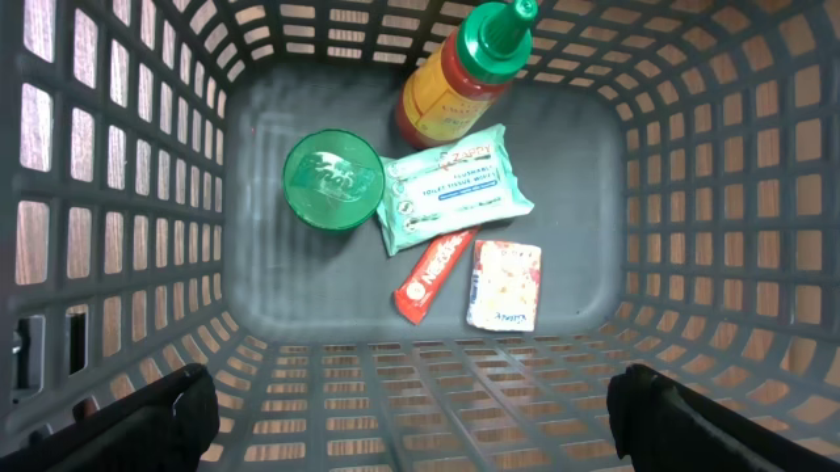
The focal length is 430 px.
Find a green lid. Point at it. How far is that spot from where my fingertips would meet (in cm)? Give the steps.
Where the fingertips would meet: at (417, 387), depth ≈ 9.5 cm
Green lid: at (494, 33), depth ≈ 21.4 cm
Forward = object depth - fingertip depth = 21.4 - 9.5 = 11.9 cm
Right of the fingertips ≈ 3.8 cm
Down from the fingertips ≈ -13.7 cm
Total distance = √(forward² + right² + down²) = √(11.9² + 3.8² + (-13.7)²) = 18.5 cm
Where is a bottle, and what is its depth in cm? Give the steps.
Location: (465, 76)
Edges: (443, 45), (499, 95)
Size in the image = √((499 - 443)² + (95 - 45)²) = 75 px
Physical size ≈ 4.3 cm
Distance = focal length × physical size / size in the image = 430 × 4.3 / 75 = 24.7 cm
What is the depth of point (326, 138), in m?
0.273
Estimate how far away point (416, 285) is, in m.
0.359
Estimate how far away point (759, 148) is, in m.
0.293
